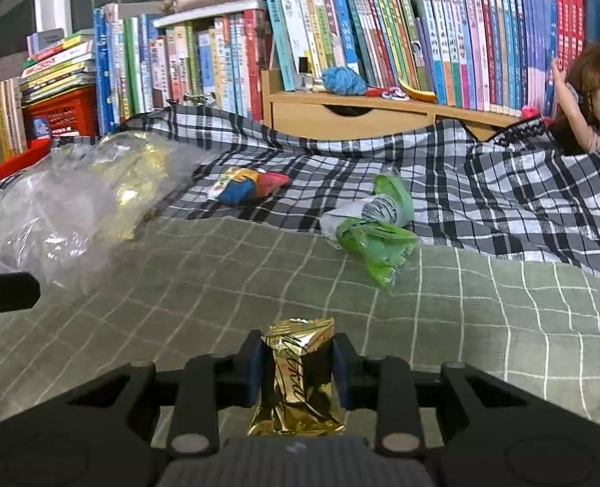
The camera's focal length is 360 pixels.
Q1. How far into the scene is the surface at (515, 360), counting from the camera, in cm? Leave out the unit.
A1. 18.7

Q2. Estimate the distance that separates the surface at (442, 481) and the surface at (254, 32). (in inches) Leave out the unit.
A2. 22.7

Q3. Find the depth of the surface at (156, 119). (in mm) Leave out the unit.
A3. 579

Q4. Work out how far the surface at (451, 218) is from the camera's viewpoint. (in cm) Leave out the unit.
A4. 33.4

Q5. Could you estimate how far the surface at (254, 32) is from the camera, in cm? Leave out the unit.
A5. 48.3

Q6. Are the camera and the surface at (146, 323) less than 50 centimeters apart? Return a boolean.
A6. True

